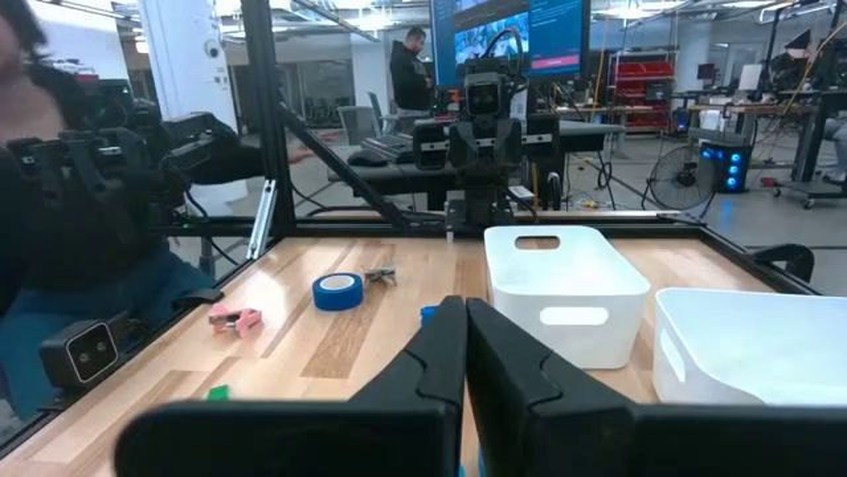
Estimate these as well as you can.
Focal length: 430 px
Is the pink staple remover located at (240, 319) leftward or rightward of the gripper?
Confirmed: left.

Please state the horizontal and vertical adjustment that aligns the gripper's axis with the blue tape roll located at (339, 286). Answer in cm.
In the gripper frame, pointing the fingers straight at the blue tape roll located at (339, 286) calls for a shift of 11.7 cm to the left and 18.3 cm down.

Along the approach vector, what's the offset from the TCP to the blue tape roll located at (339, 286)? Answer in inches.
Looks like 15.2 in.

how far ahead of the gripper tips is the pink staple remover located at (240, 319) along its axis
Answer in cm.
32.2 cm from the fingertips.

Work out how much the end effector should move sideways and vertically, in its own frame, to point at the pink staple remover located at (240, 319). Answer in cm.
It's 21.7 cm to the left and 19.3 cm down.

